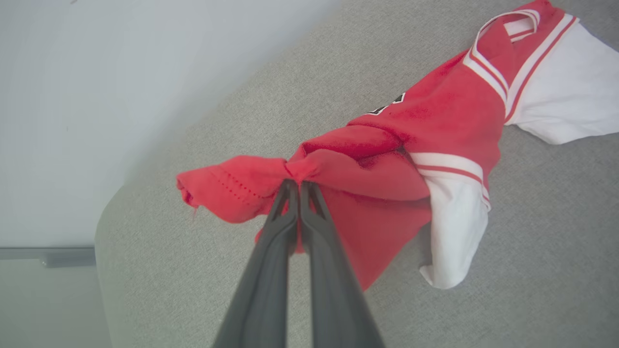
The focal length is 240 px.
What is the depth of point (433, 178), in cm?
18.8
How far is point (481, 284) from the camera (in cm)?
21.2
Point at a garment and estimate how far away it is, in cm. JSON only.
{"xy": [400, 166], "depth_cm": 19.7}
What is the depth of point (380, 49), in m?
0.31
